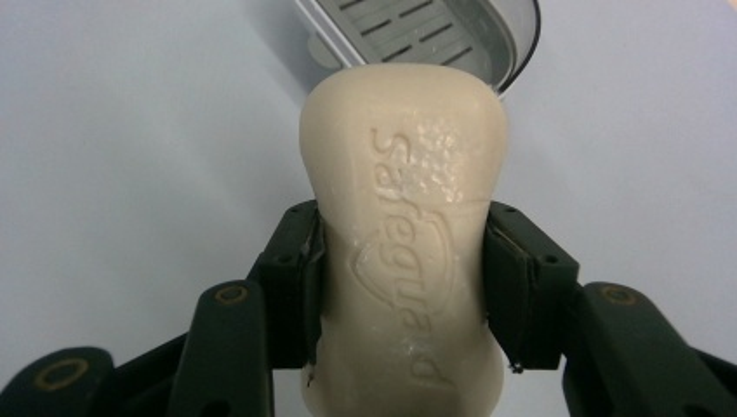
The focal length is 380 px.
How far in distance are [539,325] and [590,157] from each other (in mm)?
191

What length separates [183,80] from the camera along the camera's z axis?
20.4 centimetres

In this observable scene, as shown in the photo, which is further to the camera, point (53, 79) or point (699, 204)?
point (699, 204)

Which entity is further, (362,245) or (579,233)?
(579,233)

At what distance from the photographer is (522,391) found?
0.660 ft

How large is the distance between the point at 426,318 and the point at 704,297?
0.773ft

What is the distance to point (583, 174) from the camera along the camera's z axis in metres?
0.22

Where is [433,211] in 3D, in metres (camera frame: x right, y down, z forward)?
(0.013, 0.001, 0.075)

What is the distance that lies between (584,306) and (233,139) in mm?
185

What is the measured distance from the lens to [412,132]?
7.4 cm

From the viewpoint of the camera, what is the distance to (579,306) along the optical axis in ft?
0.21

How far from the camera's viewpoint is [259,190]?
20.1cm

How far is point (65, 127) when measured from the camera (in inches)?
7.66

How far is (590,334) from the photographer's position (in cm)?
6.0

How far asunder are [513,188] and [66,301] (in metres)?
0.24

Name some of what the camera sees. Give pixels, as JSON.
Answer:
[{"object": "dish", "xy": [435, 30]}]

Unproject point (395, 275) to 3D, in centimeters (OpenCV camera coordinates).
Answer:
(0.5, 1.3, 7.5)

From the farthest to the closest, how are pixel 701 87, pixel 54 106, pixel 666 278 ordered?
pixel 701 87, pixel 666 278, pixel 54 106
